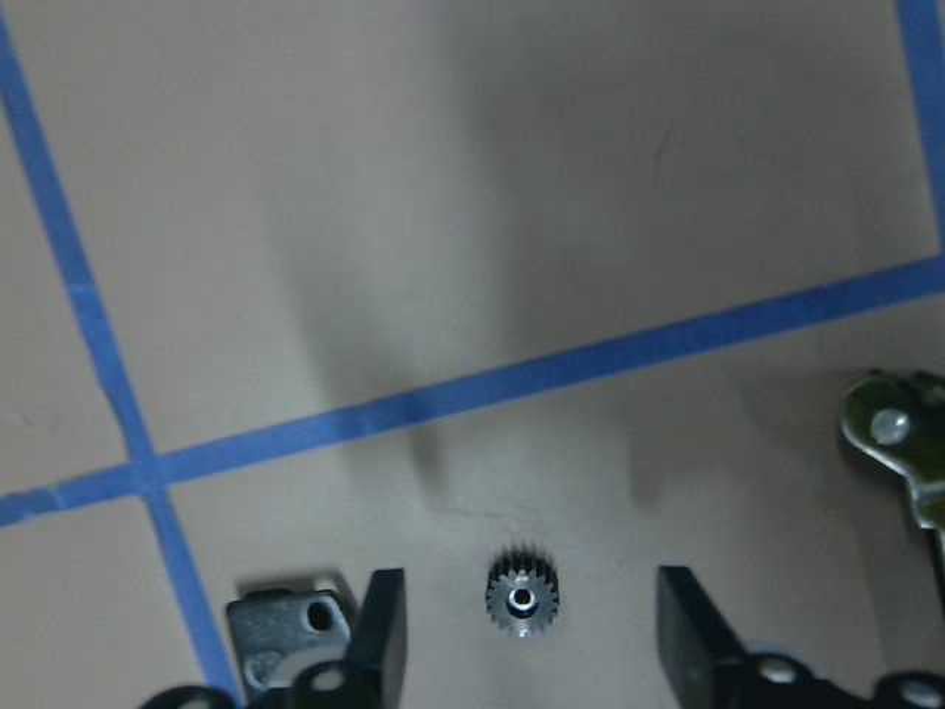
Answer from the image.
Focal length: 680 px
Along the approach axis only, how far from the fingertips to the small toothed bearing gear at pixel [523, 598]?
3.9 cm
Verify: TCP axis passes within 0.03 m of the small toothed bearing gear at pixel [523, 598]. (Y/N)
Y
